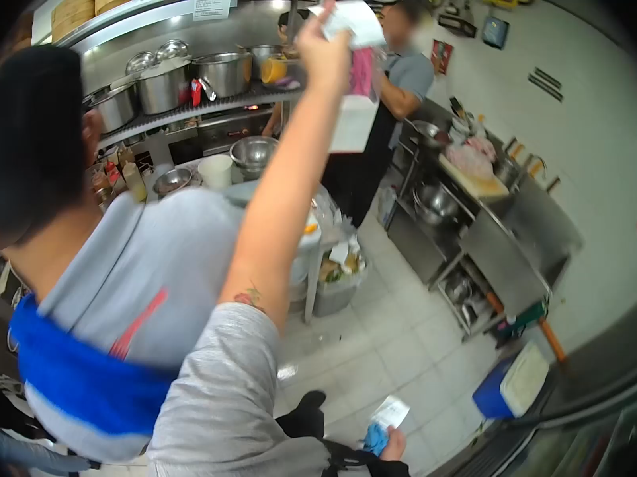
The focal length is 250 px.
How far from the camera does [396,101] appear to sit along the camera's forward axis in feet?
2.879

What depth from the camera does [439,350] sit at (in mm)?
1280

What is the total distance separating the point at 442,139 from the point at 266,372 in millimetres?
1500

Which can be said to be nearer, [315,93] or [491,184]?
[315,93]

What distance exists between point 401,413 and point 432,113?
1.984m

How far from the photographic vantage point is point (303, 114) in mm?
244

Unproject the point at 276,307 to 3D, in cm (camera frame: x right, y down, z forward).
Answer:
(-4.4, 7.3, 24.9)

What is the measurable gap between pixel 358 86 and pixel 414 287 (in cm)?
136.7

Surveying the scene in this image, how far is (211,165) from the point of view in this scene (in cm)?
88.7

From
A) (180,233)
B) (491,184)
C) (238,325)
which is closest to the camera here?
(238,325)

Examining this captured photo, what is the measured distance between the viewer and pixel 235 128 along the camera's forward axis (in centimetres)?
182.6

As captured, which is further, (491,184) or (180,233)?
(491,184)

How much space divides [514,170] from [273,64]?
1.563 metres

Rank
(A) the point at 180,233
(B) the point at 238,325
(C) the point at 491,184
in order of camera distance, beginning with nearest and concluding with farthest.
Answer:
(B) the point at 238,325 < (A) the point at 180,233 < (C) the point at 491,184

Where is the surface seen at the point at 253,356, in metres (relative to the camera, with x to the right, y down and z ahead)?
(-0.055, 0.100, 0.186)

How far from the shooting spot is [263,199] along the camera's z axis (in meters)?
0.259

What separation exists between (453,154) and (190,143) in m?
1.910

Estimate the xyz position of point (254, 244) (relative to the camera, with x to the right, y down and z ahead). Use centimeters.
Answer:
(-6.8, 0.6, 25.5)

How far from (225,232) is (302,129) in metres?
0.153

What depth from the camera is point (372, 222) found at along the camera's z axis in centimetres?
208.8

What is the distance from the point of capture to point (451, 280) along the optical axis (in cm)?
165.4

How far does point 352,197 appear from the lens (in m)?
1.628
